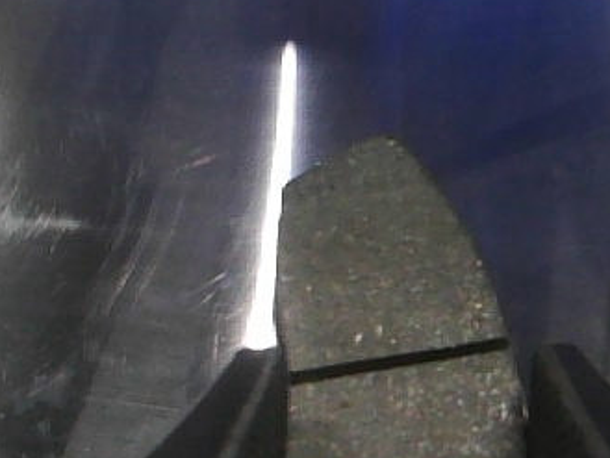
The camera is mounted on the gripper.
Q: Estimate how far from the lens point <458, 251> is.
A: 5.7 inches
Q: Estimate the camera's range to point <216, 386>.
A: 4.6 inches
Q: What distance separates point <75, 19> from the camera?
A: 14.9 inches
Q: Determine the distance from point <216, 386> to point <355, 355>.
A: 0.9 inches
